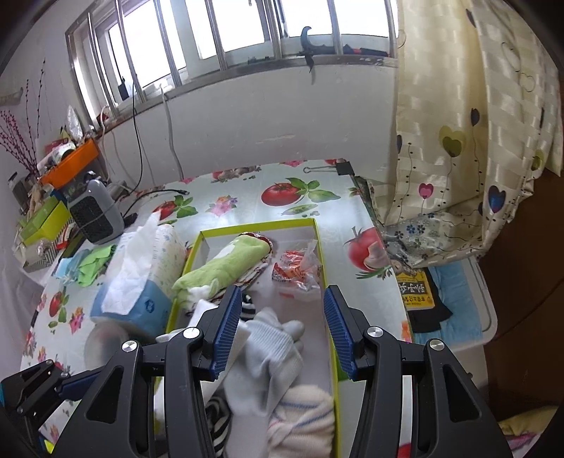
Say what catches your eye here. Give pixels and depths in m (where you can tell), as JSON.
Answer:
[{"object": "tomato-print tablecloth", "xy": [247, 201], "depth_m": 0.359}, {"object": "tray", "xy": [304, 317]}, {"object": "tissue pack", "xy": [141, 278], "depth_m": 0.187}, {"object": "striped cream cloth", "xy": [303, 416], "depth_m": 0.101}, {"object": "green rolled towel", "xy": [226, 262], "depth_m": 0.193}]

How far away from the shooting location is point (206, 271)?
0.184 meters

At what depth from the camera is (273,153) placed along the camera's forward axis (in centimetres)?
54.9

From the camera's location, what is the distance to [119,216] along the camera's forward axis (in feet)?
1.138

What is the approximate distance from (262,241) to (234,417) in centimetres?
17.9

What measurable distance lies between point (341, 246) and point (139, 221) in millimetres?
394

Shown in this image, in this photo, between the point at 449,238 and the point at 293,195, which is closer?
the point at 293,195

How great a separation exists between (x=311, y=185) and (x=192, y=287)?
0.265m

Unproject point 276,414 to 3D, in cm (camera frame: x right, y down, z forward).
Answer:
(-0.3, 11.8, 10.8)

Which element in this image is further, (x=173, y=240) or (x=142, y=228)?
(x=173, y=240)

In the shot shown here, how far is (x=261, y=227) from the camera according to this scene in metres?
0.263

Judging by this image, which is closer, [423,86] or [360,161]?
[423,86]

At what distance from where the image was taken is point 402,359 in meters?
0.060

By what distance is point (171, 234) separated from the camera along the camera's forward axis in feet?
0.815

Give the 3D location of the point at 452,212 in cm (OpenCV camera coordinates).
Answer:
(43.8, -6.0, 42.4)

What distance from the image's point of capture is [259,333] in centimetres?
14.8

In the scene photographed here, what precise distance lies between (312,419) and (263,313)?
97 millimetres

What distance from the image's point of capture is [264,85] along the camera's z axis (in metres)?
0.421
